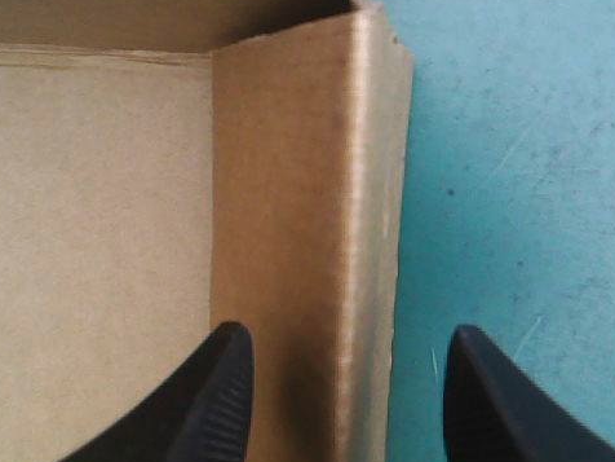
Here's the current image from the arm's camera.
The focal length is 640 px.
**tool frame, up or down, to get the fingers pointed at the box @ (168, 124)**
You'd move up.

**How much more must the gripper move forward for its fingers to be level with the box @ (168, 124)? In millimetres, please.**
Approximately 103 millimetres.

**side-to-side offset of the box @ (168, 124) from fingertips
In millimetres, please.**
About 58 millimetres left.

